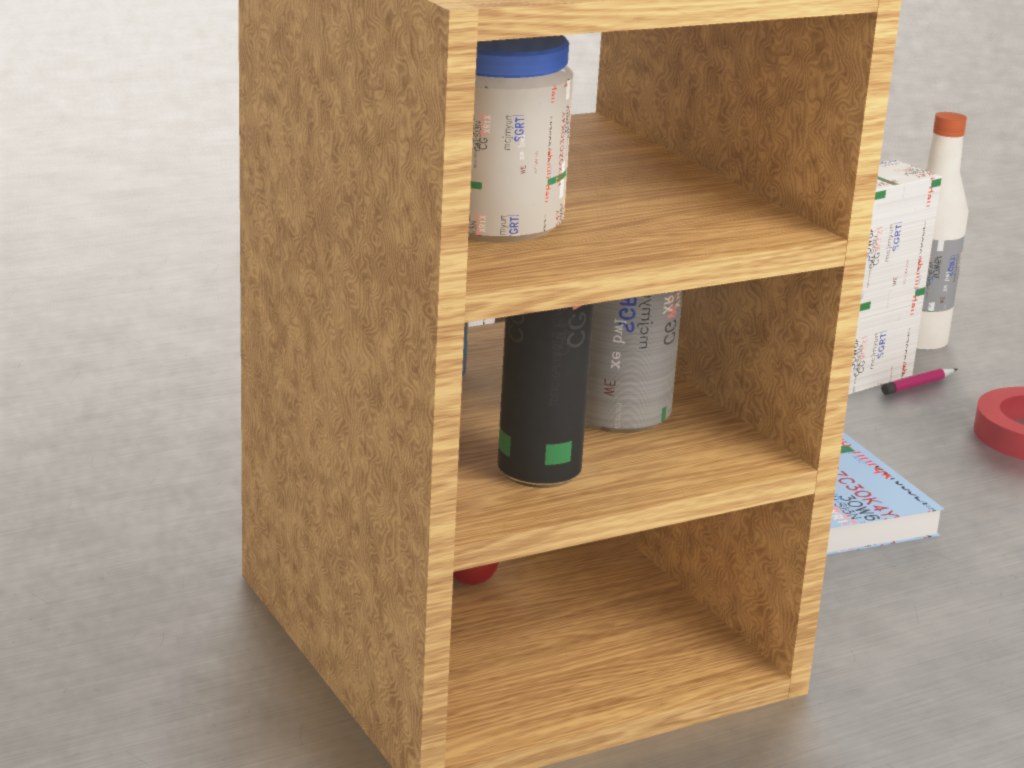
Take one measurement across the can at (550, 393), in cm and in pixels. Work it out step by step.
Physical size ~ 5.2 cm
Edges: (501, 391), (586, 396)
Size in the image = sqrt((586 - 501)**2 + (396 - 391)**2) = 85 px
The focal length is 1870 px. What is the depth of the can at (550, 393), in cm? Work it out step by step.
Depth = focal length * physical size / size in the image = 1870 * 5.2 / 85 = 114.4 cm
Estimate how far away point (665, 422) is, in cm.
125.9
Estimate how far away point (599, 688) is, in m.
1.24
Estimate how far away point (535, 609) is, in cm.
133.1
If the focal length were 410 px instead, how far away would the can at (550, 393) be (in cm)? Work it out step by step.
Depth = focal length * physical size / size in the image = 410 * 5.2 / 85 = 25.1 cm
